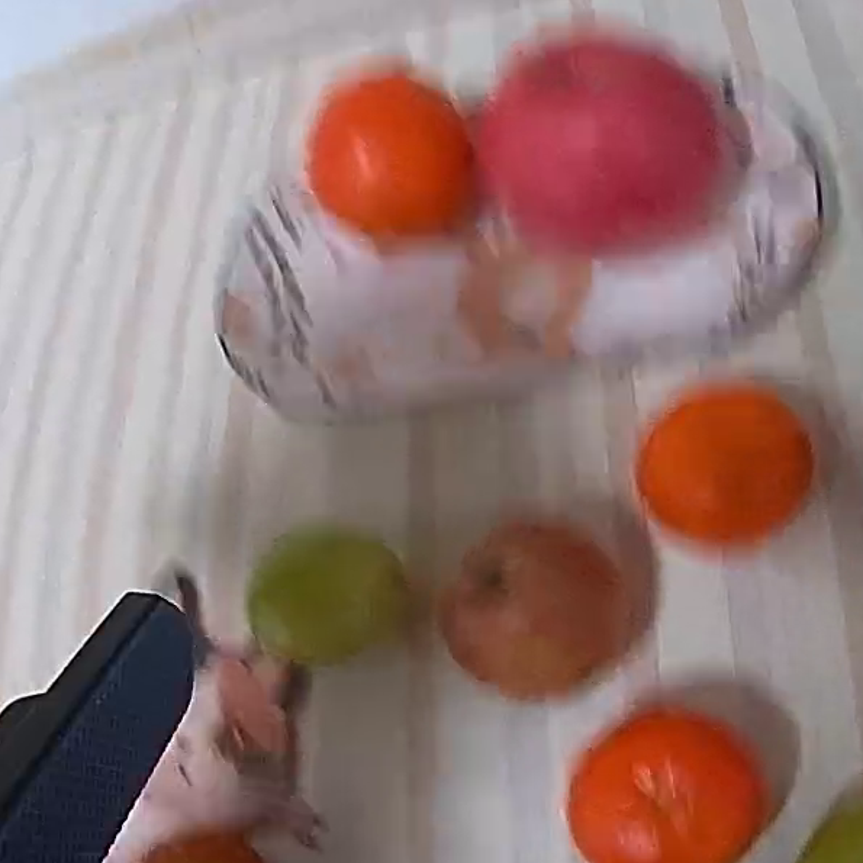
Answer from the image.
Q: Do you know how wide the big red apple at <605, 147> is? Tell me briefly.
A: 10.1 cm wide.
